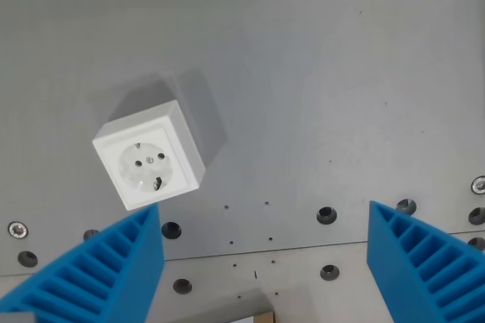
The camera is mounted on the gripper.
Not the length, the width: how wide is the white socket? Give it in mm. Answer in JSON. Answer: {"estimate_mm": 71}
If I'm looking through this camera, how far away is the white socket? Give it in mm. Answer in JSON. Answer: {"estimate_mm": 397}
